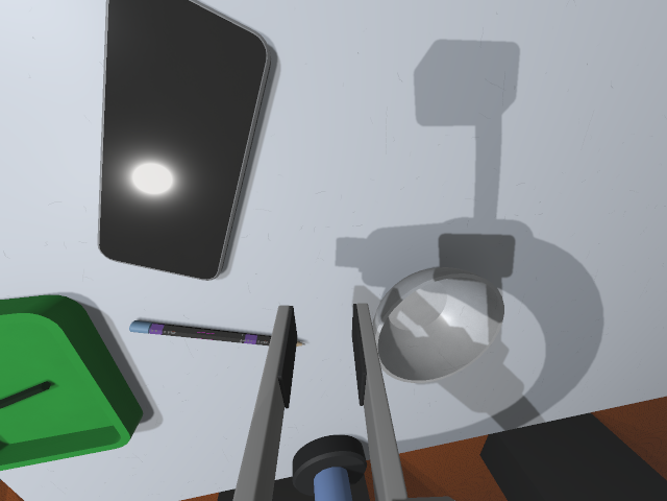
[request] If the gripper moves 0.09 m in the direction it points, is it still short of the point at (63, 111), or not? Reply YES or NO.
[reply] NO
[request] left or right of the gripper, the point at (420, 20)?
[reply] Right
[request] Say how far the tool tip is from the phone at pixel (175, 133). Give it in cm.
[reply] 13.1 cm
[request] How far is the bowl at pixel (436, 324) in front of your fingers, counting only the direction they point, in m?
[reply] 0.070 m
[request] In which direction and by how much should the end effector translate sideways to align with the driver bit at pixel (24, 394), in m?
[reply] Left: 0.230 m
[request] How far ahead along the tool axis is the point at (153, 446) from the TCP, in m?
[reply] 0.021 m
